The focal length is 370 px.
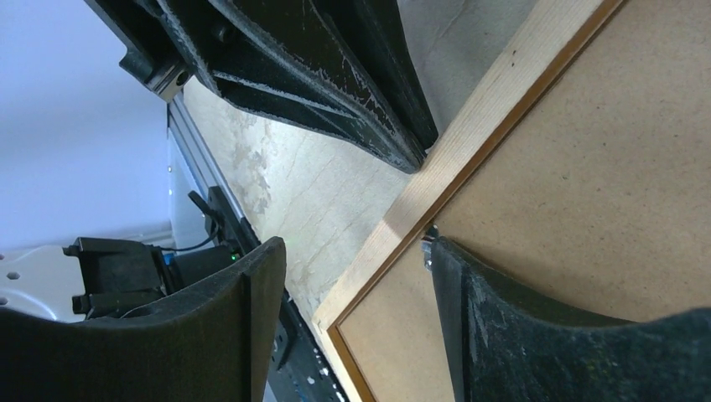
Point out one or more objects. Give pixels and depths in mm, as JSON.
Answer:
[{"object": "board", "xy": [587, 201], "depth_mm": 105}]

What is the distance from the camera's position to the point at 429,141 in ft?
0.452

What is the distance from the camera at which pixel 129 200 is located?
581 millimetres

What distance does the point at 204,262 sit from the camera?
0.335 metres

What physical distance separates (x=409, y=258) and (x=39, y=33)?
0.463 meters

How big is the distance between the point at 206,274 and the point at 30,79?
315mm

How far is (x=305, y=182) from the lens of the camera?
0.254m

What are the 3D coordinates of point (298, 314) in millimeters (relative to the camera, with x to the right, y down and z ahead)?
(-54, 90, 305)

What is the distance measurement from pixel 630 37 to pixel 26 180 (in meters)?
0.634

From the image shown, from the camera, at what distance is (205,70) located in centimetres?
11.6

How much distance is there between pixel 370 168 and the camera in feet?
0.643

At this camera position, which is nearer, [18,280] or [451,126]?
[451,126]

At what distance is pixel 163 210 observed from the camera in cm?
63.6

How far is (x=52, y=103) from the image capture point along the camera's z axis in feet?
1.402

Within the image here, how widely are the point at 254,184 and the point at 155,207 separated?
15.26 inches

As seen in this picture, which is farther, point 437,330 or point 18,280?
point 18,280

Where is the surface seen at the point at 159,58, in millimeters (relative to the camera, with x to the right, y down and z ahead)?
(-67, -50, 120)

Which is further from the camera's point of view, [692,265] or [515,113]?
[515,113]
